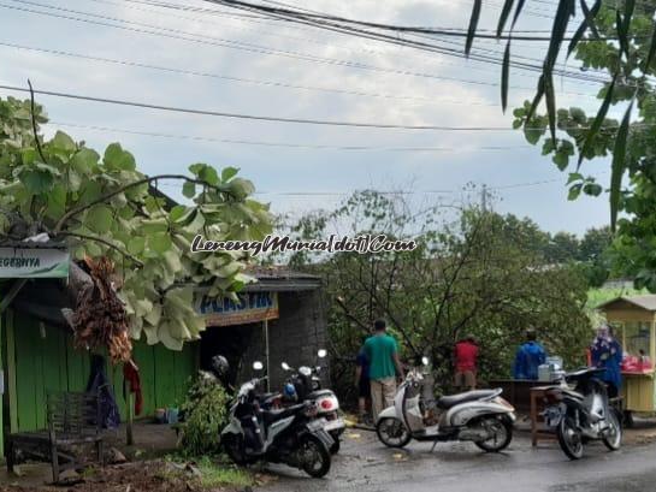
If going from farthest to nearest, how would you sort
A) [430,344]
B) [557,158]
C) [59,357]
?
[430,344], [59,357], [557,158]

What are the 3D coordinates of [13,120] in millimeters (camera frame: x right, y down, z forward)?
(-3841, -1531, 10817)

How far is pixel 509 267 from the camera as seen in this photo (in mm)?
17019

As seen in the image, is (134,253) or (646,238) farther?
(646,238)

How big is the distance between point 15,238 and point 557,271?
39.3 ft

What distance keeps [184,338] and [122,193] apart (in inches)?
46.3

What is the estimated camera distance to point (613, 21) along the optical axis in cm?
1058

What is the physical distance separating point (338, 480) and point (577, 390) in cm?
416

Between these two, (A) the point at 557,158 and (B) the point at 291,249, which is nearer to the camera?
(A) the point at 557,158

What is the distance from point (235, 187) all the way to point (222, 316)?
8675mm

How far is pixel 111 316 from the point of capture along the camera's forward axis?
568cm

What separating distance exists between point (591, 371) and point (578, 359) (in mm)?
4450

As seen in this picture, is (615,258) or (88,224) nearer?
(88,224)

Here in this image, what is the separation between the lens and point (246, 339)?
15.9m

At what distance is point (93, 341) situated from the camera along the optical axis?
5751mm

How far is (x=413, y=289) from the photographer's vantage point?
17.2 m

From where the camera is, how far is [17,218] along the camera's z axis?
7163 mm

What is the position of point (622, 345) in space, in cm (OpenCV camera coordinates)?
(517, 175, 1580)

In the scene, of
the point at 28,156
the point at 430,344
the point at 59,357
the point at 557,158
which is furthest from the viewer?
the point at 430,344

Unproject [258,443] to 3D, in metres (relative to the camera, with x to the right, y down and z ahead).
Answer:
(-0.87, 2.45, 11.06)

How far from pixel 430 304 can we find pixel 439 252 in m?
1.04

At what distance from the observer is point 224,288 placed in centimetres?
626

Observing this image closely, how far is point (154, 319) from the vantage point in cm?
603
